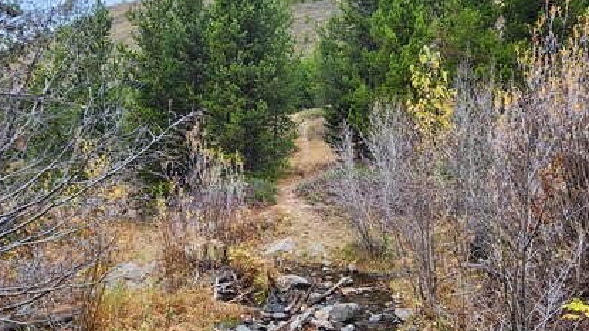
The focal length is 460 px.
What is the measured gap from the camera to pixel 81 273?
18.0 feet

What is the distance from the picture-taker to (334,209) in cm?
1338

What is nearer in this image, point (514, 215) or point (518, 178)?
point (518, 178)

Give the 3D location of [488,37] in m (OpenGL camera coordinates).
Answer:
(5.14, 3.30, -12.58)

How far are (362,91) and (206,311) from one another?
1073 cm

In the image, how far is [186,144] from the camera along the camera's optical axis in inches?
329

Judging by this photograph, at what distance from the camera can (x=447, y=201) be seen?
5.15 metres

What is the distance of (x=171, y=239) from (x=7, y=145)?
580 cm

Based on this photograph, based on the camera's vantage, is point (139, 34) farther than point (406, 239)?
Yes

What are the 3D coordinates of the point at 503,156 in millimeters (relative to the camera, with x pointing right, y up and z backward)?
(1532, 49, -3397)

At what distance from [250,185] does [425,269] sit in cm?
953

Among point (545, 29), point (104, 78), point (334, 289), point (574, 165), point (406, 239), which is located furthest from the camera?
point (545, 29)

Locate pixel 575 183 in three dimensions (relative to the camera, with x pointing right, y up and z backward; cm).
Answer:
(273, -20, -446)

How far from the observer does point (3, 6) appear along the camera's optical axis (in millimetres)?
3174

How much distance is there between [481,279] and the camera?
514 centimetres

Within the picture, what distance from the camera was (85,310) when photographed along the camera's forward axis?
4.90 metres

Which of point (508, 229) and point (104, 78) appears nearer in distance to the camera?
point (104, 78)

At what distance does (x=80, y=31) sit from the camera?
11.5ft

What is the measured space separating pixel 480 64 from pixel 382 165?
5.71m

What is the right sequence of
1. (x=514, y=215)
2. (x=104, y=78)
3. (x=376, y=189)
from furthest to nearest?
(x=376, y=189) → (x=514, y=215) → (x=104, y=78)

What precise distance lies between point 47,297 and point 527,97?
5185mm

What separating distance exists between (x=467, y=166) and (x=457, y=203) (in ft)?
2.30

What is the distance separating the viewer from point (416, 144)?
7.85m
